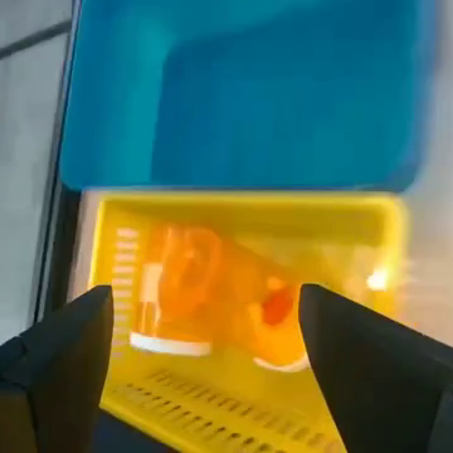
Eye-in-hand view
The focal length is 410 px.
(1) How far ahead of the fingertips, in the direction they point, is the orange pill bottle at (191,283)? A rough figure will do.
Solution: 9 cm
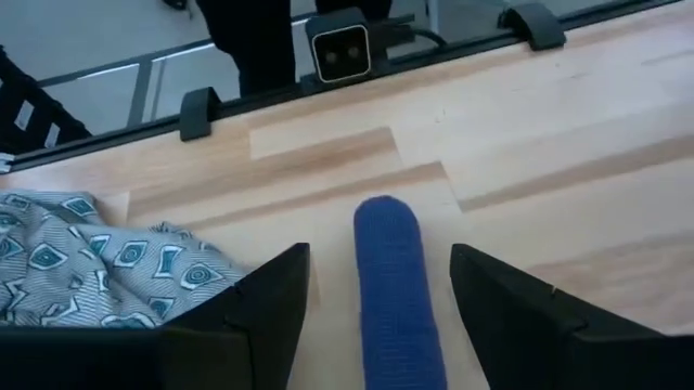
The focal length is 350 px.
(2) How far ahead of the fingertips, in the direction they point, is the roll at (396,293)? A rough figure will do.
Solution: 5 cm
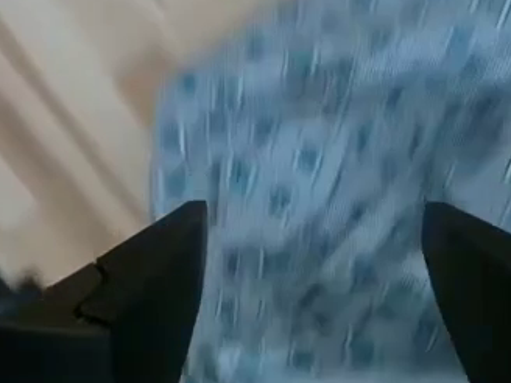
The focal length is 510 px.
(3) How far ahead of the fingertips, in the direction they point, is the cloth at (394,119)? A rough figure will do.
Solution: 16 cm
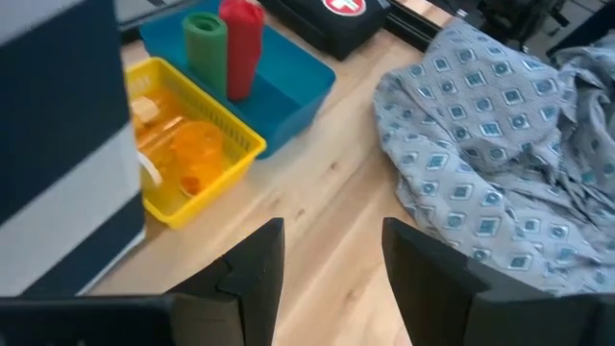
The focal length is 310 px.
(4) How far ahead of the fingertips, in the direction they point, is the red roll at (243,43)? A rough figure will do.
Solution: 25 cm
